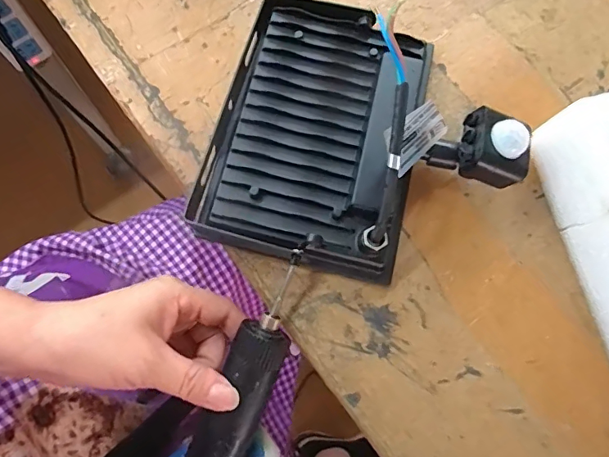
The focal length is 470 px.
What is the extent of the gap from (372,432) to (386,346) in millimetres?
52

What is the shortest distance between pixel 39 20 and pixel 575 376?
94.2 cm

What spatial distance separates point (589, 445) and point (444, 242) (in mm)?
145

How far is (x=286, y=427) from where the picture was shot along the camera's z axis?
0.557 meters

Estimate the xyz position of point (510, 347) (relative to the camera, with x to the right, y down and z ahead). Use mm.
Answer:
(130, 75, 302)

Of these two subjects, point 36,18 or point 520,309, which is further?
point 36,18

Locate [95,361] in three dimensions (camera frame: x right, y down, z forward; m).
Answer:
(-0.111, 0.070, 0.246)

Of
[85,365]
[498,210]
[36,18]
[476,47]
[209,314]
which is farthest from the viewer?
[36,18]

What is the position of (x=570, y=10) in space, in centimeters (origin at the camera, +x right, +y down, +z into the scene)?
(21.1, -17.3, 36.9)

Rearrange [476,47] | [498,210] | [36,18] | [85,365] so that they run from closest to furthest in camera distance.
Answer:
1. [85,365]
2. [498,210]
3. [476,47]
4. [36,18]

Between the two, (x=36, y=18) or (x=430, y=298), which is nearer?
(x=430, y=298)

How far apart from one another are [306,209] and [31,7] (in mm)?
767

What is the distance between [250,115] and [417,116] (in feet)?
0.356

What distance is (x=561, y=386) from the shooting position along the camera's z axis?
0.970 ft

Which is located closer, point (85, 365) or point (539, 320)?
point (85, 365)

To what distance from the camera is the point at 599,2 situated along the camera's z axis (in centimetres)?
37.2

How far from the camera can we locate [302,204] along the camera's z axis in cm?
29.5

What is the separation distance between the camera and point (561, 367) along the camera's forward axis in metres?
0.298

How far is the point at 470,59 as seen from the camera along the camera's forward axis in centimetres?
35.4

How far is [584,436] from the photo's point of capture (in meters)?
0.291

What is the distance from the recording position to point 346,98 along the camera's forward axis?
1.041ft

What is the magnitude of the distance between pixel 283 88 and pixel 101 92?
0.811 meters

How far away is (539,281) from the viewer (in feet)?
1.031
